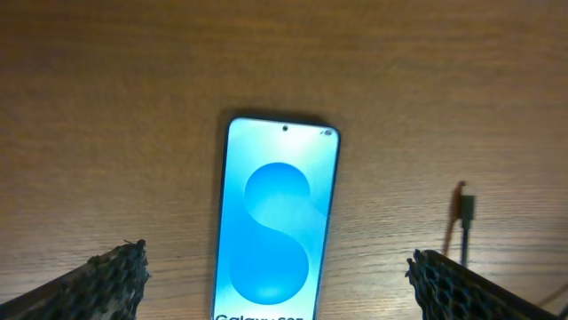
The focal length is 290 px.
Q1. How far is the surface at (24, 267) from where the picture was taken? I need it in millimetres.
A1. 193mm

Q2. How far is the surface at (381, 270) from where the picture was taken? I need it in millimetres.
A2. 222mm

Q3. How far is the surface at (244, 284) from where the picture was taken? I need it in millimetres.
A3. 203mm

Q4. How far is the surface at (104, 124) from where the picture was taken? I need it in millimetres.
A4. 185mm

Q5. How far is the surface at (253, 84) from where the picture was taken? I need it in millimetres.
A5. 191mm

